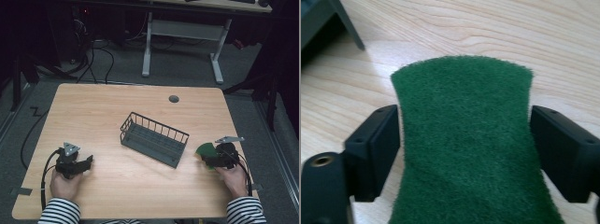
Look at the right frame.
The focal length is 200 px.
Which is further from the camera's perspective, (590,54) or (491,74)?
(590,54)

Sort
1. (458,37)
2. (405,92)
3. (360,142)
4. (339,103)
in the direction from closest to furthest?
1. (360,142)
2. (405,92)
3. (339,103)
4. (458,37)

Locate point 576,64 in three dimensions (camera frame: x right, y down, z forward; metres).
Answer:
(0.087, -0.033, 0.141)

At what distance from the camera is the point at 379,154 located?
2.79 inches

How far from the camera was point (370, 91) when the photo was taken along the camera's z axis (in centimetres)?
13.1

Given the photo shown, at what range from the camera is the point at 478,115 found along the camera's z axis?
9.1cm

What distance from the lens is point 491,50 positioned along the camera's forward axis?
0.473 feet

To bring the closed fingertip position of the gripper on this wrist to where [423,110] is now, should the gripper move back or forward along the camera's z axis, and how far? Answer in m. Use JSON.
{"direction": "back", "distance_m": 0.019}

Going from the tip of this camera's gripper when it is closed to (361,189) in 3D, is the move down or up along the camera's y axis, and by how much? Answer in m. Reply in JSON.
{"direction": "down", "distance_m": 0.020}

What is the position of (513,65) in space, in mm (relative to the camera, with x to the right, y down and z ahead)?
(32, -24, 104)

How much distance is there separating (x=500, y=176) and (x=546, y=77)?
0.285 feet

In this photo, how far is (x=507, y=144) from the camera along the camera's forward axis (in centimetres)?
8.7

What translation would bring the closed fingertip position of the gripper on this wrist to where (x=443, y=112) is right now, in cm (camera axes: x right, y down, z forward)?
(-1.0, -0.6, -2.1)

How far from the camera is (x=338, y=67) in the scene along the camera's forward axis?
13.7cm

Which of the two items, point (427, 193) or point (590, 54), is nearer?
point (427, 193)

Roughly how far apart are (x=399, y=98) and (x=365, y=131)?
31 mm

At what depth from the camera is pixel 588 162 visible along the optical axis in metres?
0.067

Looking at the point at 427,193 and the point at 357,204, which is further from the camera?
the point at 357,204

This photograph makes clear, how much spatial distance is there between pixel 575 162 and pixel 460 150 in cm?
4.1

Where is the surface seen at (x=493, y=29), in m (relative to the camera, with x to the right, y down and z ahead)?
(0.032, -0.062, 0.151)

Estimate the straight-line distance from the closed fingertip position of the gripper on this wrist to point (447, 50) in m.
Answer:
0.059

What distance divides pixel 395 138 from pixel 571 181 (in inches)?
2.76

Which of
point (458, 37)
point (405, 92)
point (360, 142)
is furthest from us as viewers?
point (458, 37)

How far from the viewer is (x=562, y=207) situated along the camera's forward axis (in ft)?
0.332

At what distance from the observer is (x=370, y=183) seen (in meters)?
0.067

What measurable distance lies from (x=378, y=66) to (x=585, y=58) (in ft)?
0.474
